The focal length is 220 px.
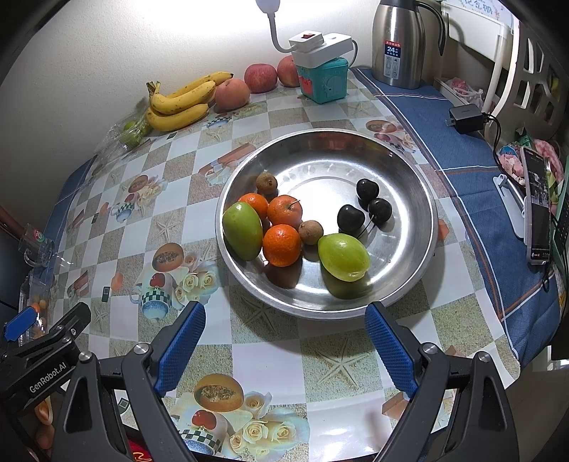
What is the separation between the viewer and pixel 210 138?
33.8 centimetres

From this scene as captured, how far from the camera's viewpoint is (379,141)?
9.02 inches

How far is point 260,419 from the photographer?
147 millimetres

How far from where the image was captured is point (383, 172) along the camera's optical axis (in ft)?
0.781

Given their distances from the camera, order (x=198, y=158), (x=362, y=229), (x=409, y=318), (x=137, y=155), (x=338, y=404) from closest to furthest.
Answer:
(x=338, y=404), (x=409, y=318), (x=362, y=229), (x=198, y=158), (x=137, y=155)

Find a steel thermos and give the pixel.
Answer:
(400, 42)

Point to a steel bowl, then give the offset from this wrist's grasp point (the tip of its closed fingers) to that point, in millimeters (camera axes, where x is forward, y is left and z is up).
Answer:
(409, 170), offset (79, -142, 120)

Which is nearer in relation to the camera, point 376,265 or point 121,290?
point 376,265

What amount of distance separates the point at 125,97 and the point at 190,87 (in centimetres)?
24.1

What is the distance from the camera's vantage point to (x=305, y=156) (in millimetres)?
270

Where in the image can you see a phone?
[537,209]

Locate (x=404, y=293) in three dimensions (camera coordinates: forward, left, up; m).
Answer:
(0.156, -0.099, -0.040)

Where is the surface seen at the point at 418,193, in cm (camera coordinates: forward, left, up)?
(20.1, -14.7, 5.5)

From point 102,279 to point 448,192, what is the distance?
0.518m

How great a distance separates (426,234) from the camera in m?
0.178

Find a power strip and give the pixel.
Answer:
(323, 52)

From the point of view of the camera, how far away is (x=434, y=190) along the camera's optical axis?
0.729ft

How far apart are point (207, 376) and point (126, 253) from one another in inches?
8.57

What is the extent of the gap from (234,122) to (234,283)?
29.7 centimetres

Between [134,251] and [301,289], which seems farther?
[134,251]

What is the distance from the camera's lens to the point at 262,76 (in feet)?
1.161
